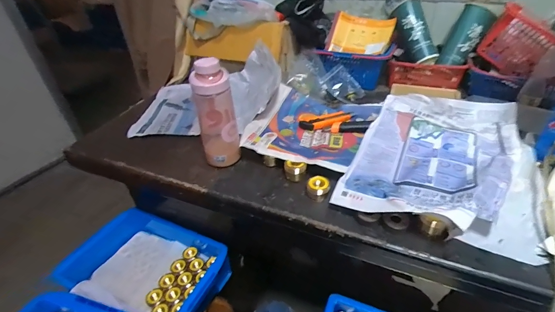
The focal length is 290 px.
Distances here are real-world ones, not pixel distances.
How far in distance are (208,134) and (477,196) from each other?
19.35 inches

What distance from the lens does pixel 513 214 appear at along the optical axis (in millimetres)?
467

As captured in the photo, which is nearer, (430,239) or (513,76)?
(430,239)

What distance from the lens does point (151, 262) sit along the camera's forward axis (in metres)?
0.78

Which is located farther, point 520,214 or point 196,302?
point 196,302

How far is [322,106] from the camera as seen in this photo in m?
0.76

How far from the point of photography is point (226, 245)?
0.77 meters

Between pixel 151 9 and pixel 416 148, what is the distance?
37.60 inches

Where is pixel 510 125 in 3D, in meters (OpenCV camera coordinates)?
(0.475, -0.062, 0.599)

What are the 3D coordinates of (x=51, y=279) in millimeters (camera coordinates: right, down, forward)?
(-522, 286, 679)

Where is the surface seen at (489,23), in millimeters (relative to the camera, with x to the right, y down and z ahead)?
(531, -332, 736)

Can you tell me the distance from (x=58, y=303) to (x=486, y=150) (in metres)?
0.83

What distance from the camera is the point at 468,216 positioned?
40.6cm

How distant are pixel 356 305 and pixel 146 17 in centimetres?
107.0

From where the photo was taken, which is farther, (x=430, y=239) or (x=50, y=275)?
(x=50, y=275)

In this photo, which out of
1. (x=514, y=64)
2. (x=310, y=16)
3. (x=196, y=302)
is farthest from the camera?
(x=310, y=16)

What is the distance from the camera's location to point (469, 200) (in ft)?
1.39

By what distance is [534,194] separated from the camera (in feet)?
1.57

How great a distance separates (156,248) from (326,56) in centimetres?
72.9

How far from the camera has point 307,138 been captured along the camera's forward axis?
0.64 m

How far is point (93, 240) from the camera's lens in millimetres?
753

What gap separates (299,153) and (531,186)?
1.289ft

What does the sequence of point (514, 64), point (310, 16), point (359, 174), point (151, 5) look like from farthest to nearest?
point (151, 5) → point (310, 16) → point (514, 64) → point (359, 174)
